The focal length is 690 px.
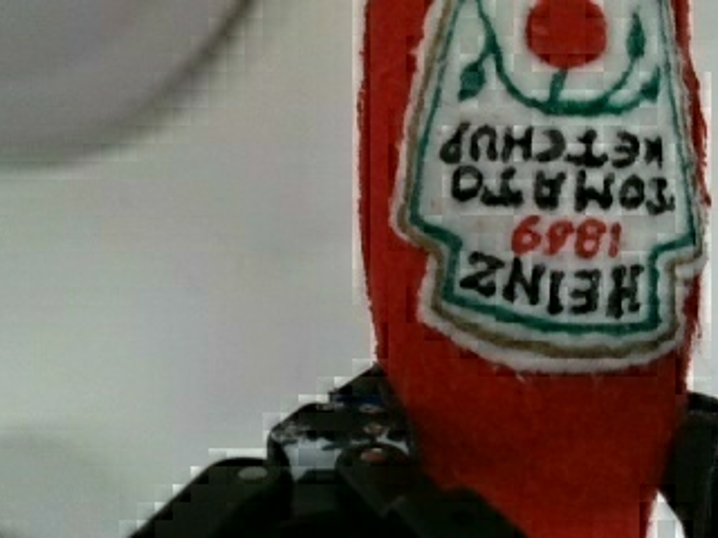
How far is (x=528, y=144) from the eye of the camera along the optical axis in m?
0.119

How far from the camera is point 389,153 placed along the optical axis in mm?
126

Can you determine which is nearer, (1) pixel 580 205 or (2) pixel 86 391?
(1) pixel 580 205

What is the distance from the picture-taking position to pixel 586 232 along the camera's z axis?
0.120 m

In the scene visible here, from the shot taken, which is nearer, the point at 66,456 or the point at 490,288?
the point at 490,288

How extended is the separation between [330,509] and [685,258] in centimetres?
7.5

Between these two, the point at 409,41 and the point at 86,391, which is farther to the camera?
the point at 86,391

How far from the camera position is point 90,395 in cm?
27.7

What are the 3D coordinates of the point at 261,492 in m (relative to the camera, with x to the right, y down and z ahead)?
(-0.014, 0.031, 0.098)

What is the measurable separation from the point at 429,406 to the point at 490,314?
2.1cm

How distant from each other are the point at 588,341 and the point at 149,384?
20.1 centimetres

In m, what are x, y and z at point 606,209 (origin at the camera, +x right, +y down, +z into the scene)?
(0.043, -0.010, 0.120)

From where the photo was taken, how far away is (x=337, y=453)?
112 millimetres

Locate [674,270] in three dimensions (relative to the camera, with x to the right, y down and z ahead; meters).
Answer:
(0.056, 0.000, 0.123)

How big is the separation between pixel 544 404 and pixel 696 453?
3.2 cm

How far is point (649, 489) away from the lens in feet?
0.434

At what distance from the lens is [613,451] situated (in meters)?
0.130

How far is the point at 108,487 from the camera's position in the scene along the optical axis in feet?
0.890

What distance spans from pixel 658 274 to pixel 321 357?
6.76 inches

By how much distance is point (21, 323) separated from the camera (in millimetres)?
282

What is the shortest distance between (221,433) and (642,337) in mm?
190
